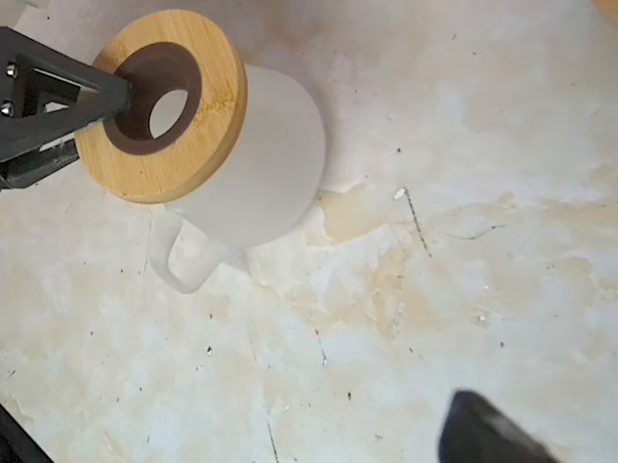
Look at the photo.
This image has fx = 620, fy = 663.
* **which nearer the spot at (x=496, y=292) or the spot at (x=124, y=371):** spot at (x=496, y=292)
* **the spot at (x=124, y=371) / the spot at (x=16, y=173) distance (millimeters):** 162
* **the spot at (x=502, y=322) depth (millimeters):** 327
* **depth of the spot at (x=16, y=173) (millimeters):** 322
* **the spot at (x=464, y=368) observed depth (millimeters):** 333
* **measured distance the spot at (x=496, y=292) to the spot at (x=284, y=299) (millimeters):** 110
